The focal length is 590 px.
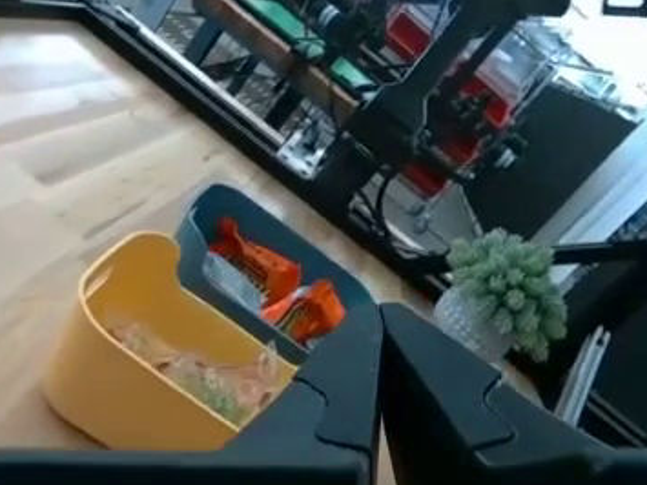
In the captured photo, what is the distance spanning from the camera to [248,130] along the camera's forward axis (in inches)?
29.02

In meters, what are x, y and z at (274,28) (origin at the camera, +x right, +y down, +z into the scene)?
(-0.154, -0.674, 1.843)

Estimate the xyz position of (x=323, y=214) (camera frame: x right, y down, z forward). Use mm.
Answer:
(0, -35, 735)

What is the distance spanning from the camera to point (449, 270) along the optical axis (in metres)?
0.741

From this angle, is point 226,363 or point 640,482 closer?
point 640,482

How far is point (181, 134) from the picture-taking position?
635 mm

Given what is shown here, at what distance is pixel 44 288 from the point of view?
32.8 cm

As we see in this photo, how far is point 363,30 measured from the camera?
1.816 metres

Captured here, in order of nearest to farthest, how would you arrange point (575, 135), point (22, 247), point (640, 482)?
1. point (640, 482)
2. point (22, 247)
3. point (575, 135)

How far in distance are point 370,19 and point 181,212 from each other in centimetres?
147.1

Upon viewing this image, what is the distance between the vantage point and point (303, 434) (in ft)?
0.200

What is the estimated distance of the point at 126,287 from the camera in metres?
0.326

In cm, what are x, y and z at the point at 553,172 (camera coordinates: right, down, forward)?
(185.1, -56.7, 471.5)

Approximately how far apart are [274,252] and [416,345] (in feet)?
1.228

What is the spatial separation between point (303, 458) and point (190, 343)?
327 millimetres

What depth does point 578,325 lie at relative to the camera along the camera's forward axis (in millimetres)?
740

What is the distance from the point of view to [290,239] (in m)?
0.461

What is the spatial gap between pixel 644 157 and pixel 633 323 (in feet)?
12.738

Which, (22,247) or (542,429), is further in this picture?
(22,247)

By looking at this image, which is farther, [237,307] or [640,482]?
[237,307]

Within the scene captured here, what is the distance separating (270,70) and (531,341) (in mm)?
1332

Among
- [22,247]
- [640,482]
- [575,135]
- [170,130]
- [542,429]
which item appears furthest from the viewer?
[575,135]

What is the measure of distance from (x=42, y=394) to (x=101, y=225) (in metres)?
0.159
